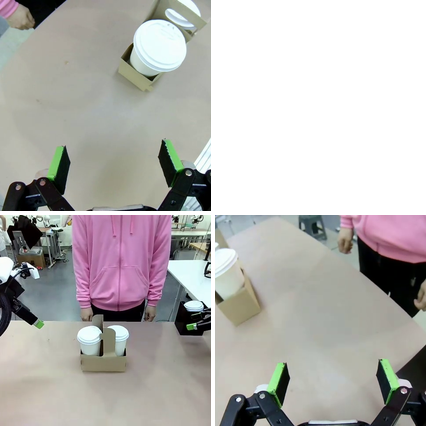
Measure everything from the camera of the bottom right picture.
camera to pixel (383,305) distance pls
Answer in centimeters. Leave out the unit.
36.3
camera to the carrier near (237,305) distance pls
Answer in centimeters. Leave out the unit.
34.0
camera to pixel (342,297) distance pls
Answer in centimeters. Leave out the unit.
38.8
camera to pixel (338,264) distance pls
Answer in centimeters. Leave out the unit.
46.4
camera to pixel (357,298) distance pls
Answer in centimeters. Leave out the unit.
38.3
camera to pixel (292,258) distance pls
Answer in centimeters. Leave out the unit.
51.0
